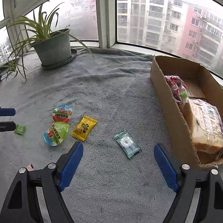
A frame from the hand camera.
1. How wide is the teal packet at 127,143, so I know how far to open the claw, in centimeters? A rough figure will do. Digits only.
2
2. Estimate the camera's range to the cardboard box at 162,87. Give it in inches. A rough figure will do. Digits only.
8
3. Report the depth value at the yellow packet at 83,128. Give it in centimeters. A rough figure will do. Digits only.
18
